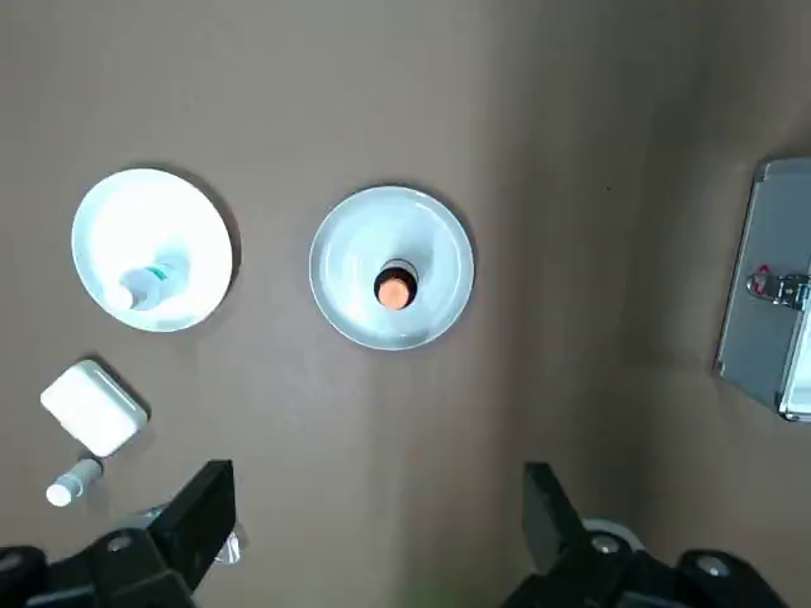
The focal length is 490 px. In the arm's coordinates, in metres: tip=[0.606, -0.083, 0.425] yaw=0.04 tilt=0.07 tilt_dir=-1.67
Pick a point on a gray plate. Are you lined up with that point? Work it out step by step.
Gray plate: at (436, 241)
Going straight down, the gripper lands at: (408, 297)
Offset right in the image ≈ 0.030 m
Offset up in the image ≈ 0.048 m
Image right, in the arm's axes = (cos(yaw), sin(yaw)) = (cos(0.04), sin(0.04)) = (0.999, 0.040)
Image up, in the arm's axes = (-sin(yaw), cos(yaw)) = (-0.040, 0.999)
Move = offset right × image right + offset up × image up = 0.030 × (0.999, 0.040) + 0.048 × (-0.040, 0.999) = (0.028, 0.049) m
Target = tip + move = (0.606, -0.083) + (0.028, 0.049) = (0.634, -0.034) m
Distance to move = √(0.028² + 0.049²) = 0.056 m
Lined up (within 0.02 m)? 0.056 ≥ 0.02, so no
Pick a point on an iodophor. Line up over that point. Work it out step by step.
Iodophor: at (395, 288)
Going straight down, the gripper lands at: (408, 297)
Offset right in the image ≈ -0.012 m
Offset up in the image ≈ 0.009 m
Image right, in the arm's axes = (cos(yaw), sin(yaw)) = (cos(0.04), sin(0.04)) = (0.999, 0.040)
Image up, in the arm's axes = (-sin(yaw), cos(yaw)) = (-0.040, 0.999)
Move = offset right × image right + offset up × image up = -0.012 × (0.999, 0.040) + 0.009 × (-0.040, 0.999) = (-0.012, 0.009) m
Target = tip + move = (0.606, -0.083) + (-0.012, 0.009) = (0.594, -0.074) m
Distance to move = √((-0.012)² + 0.009²) = 0.015 m
Lined up before the move (within 0.02 m)? 0.015 < 0.02, so yes
